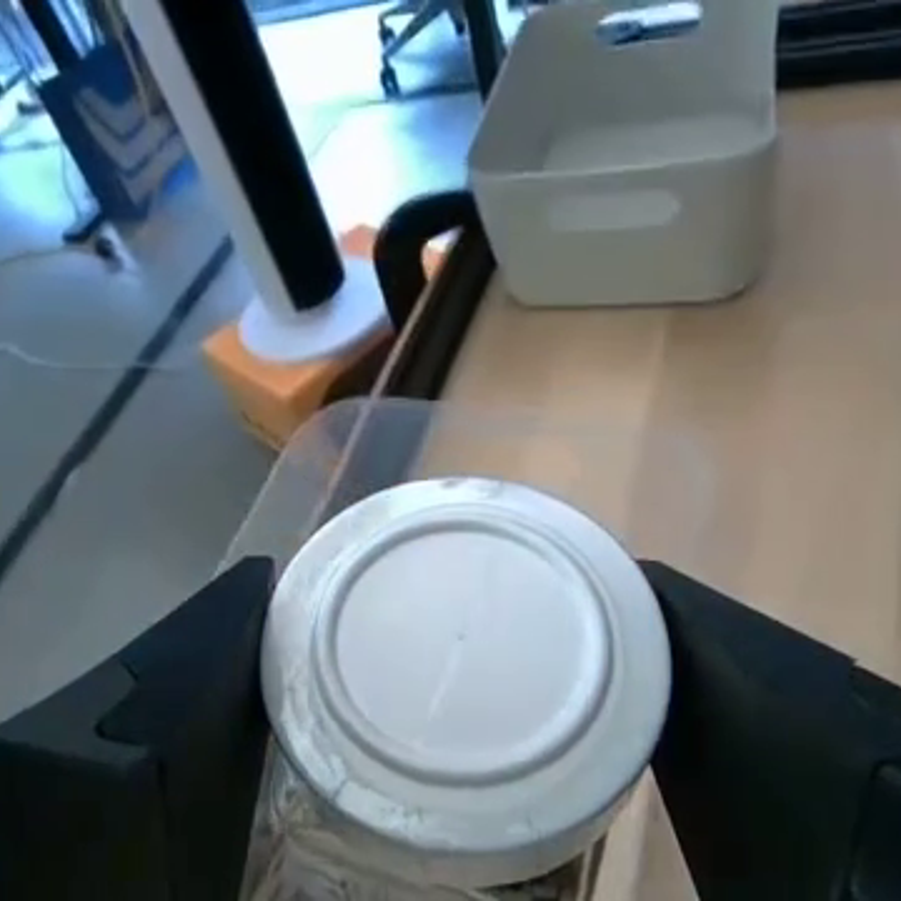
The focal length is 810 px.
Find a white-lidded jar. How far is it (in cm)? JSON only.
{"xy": [464, 656], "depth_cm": 8.6}
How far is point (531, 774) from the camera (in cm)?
8.0
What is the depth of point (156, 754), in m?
0.061
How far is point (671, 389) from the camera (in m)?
0.361
